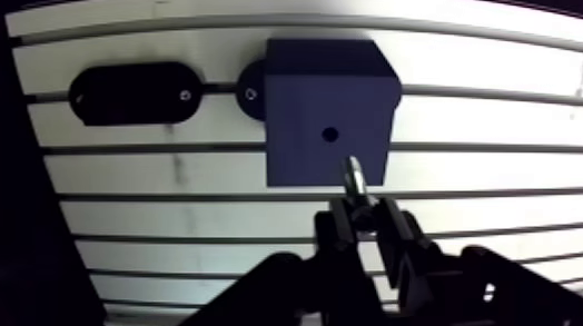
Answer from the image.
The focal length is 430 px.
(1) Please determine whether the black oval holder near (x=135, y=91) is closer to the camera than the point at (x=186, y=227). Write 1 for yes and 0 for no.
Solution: 1
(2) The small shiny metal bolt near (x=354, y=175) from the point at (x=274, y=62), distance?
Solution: roughly 8.8 cm
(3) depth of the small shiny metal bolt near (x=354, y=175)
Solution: roughly 19.9 cm
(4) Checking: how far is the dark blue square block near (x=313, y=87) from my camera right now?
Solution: roughly 23.1 cm
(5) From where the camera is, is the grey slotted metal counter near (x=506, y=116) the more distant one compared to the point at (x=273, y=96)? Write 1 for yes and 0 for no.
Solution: 1
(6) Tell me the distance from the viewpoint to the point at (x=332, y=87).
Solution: roughly 23.2 cm
